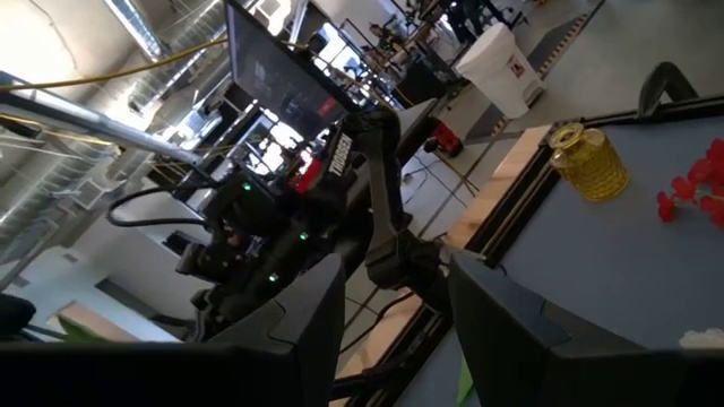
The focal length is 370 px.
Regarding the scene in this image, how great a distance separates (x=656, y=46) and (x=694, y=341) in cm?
259.1

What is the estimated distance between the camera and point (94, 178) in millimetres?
4336

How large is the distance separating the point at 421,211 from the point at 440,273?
7.860ft

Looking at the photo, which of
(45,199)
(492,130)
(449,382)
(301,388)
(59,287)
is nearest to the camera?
(301,388)

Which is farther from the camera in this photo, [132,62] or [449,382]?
[132,62]

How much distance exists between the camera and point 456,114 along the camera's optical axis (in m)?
3.97

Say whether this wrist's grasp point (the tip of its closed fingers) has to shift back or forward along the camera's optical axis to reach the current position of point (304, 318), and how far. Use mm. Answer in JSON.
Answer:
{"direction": "back", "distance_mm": 43}

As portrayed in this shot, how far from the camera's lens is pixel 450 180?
9.591 ft

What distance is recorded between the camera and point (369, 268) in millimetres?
552

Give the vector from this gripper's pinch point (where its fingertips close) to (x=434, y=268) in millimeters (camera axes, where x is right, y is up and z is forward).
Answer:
(93, -77, 441)

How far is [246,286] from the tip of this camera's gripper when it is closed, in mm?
320

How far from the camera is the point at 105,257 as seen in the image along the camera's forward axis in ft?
14.48

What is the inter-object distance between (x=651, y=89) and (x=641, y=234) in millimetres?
234

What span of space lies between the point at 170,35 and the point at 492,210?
4.38m

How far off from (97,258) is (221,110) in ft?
7.62

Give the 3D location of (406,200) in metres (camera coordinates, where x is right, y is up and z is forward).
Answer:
(0.370, 0.034, 3.328)

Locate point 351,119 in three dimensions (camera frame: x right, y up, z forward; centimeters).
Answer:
(-2.4, 14.0, 60.5)

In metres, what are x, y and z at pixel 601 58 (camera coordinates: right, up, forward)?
(1.629, 1.011, 2.520)

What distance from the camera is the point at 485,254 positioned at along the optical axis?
573mm

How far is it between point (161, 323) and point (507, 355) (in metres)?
5.33

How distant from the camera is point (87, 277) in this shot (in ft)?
14.26

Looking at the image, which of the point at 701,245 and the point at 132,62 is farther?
the point at 132,62

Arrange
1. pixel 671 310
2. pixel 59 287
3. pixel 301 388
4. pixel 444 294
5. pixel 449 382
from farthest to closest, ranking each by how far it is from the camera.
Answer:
pixel 59 287
pixel 444 294
pixel 449 382
pixel 671 310
pixel 301 388

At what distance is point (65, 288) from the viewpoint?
424.9 cm

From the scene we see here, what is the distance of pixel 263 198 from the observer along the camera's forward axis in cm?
42.6

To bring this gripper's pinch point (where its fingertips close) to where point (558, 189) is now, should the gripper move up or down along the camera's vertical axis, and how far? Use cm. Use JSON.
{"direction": "up", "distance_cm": 4.2}

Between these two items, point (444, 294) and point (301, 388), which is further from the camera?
point (444, 294)
